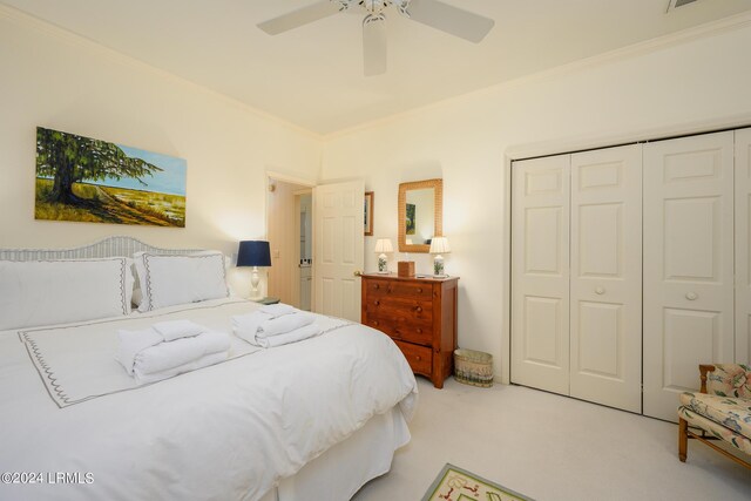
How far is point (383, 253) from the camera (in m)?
3.504
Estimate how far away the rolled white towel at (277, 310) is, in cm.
189.6
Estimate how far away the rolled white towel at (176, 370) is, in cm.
122.2
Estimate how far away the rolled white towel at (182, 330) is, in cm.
139.0
